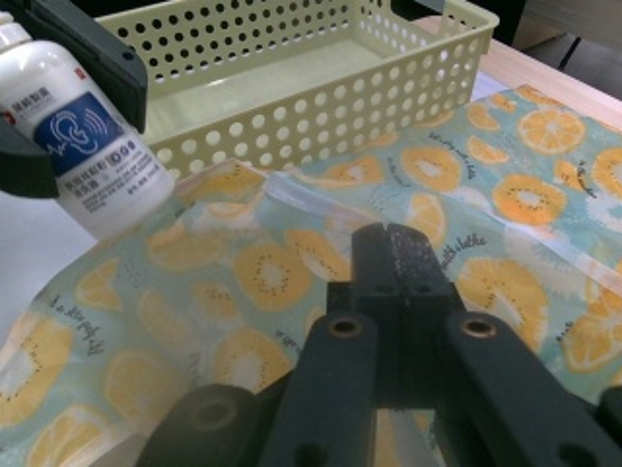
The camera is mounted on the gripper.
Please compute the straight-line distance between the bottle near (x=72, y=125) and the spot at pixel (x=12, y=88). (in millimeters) around 15 mm
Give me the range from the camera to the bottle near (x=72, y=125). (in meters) around 0.118 m
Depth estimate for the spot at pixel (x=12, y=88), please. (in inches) around 4.4 in
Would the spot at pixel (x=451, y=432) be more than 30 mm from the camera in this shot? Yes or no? yes
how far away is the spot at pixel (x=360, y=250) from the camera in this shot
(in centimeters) around 10.3 cm
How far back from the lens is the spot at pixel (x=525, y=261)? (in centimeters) around 17.7 cm
